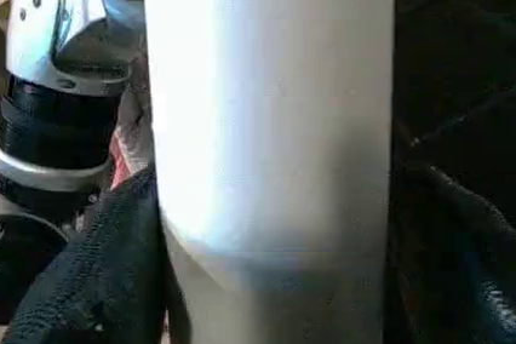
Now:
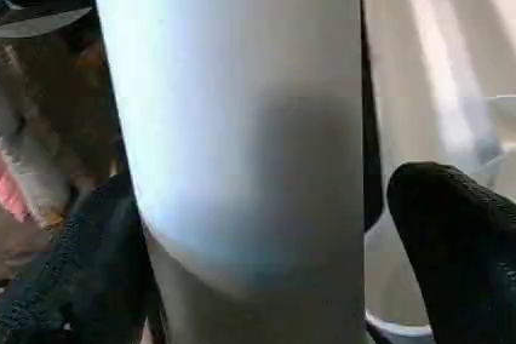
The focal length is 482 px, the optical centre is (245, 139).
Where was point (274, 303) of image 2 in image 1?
moved
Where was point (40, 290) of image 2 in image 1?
on the gripper
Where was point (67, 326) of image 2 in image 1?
on the gripper
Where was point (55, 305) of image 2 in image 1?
on the gripper
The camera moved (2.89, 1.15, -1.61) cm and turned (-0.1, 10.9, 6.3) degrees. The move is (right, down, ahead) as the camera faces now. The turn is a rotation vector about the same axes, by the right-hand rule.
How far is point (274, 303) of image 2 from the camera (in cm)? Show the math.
In image 1: it moved, so can't triangulate
Depth by eye ≈ 7.4 cm
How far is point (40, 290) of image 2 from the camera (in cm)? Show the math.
In image 1: it moves with the camera, so can't triangulate
Depth by eye ≈ 6.6 cm
